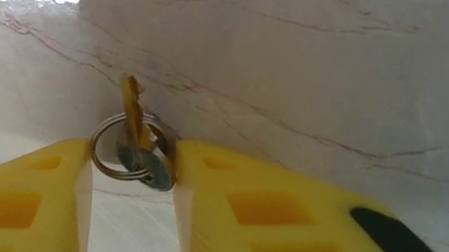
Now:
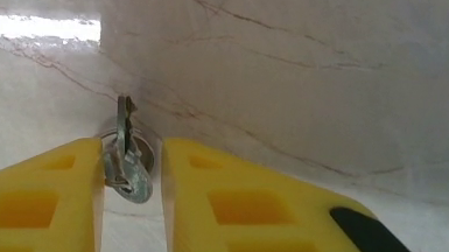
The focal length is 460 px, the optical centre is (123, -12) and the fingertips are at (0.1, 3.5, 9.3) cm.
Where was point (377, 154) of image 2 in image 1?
[406, 133]
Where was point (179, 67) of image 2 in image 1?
[172, 33]
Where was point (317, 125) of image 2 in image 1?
[335, 99]
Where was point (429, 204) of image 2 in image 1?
out of view
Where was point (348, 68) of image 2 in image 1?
[374, 32]
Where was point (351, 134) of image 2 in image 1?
[376, 110]
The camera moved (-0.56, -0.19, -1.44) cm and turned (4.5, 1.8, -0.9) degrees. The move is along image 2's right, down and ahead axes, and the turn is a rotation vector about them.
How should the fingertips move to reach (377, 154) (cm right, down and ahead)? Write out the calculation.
Match in image 1: (406, 133)
Lens distortion: small
Without the rotation = (406, 133) rotated by (-4.5, -1.8, 0.9) degrees = (392, 175)
Disparity in y = 175 - 154 = 21 px
Pixels from centre = 175 - (-12) = 187 px
Depth = (focal length · move down - pixels from centre · move ahead) / disparity = (460 · (-0.19) - 187 · (-1.44)) / 21 = (-87.4 - (-269.28)) / 21 = 181.88 / 21 = 8.7 cm
Right of the camera = (x - centre x) · depth / focal length = (377 - 123) · 8.7 / 460 = 4.8 cm
Down from the camera = (y - centre y) · depth / focal length = (154 - (-12)) · 8.7 / 460 = 3.1 cm
From the fingertips = (right, down, depth) - fingertips = (4.8, 3.1, 8.7) - (0.1, 3.5, 9.3) = (4.7, -0.4, -0.6) cm
Between the fingers? maybe
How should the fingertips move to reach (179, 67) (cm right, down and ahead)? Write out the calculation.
Match in image 1: (172, 33)
Lens distortion: small
Without the rotation = (172, 33) rotated by (-4.5, -1.8, 0.9) degrees = (157, 70)
Disparity in x = 157 - 179 = -22 px
Pixels from centre = 157 - 123 = 34 px
Depth = (focal length · move right - pixels from centre · move ahead) / disparity = (460 · (-0.56) - 34 · (-1.44)) / (-22) = (-257.6 - (-48.96)) / (-22) = -208.64 / (-22) = 9.5 cm
Right of the camera = (x - centre x) · depth / focal length = (179 - 123) · 9.5 / 460 = 1.2 cm
Down from the camera = (y - centre y) · depth / focal length = (67 - (-12)) · 9.5 / 460 = 1.6 cm
From the fingertips = (right, down, depth) - fingertips = (1.2, 1.6, 9.5) - (0.1, 3.5, 9.3) = (1.1, -1.9, 0.2) cm
Between the fingers? maybe
